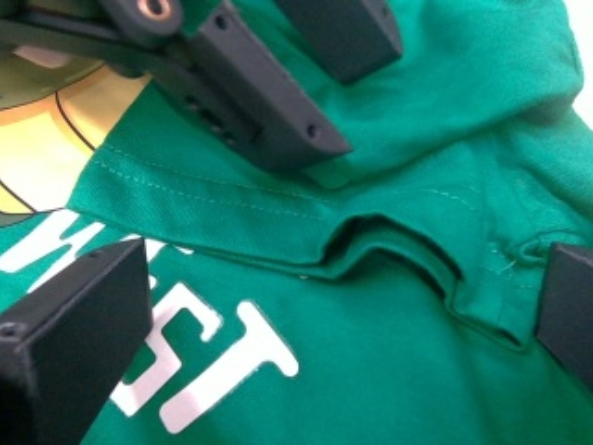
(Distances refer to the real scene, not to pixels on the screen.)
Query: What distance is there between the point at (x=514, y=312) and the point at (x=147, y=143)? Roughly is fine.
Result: about 10 cm
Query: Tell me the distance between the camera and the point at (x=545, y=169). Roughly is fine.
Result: about 9 cm
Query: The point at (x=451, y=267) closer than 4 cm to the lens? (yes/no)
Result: no
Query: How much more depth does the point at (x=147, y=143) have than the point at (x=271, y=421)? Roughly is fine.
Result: about 3 cm
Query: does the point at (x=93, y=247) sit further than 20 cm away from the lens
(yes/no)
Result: no
